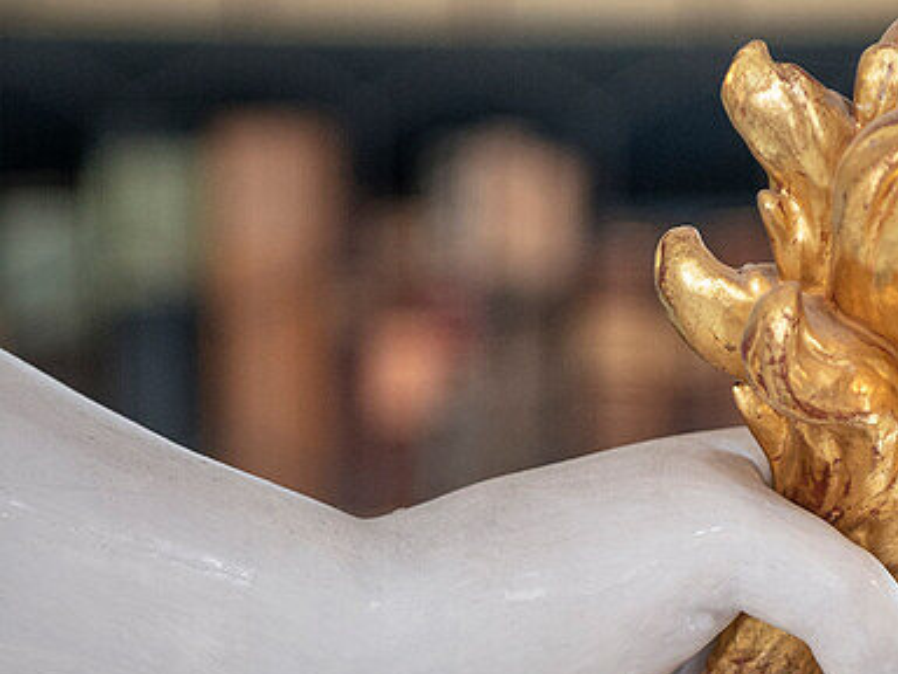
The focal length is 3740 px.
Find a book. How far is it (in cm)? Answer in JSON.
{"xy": [277, 296], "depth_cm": 223.9}
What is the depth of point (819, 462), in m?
0.87
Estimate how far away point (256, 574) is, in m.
0.86
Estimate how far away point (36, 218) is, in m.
2.30
